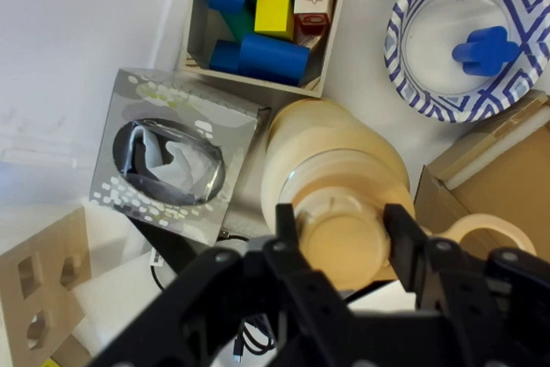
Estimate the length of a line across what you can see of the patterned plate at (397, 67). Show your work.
Real size: about 14.9 cm
Edges: (385, 61), (548, 61)
Size in pixels = 548 - 385 = 163 px
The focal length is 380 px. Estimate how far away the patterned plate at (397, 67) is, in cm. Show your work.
Depth = focal length * real size / size in pixels = 380 * 14.9 / 163 = 34.7 cm
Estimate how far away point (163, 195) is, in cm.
30.8
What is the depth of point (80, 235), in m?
0.470
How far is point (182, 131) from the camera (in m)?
0.293
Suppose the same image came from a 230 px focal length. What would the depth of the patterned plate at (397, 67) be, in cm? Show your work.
Depth = focal length * real size / size in pixels = 230 * 14.9 / 163 = 21.0 cm
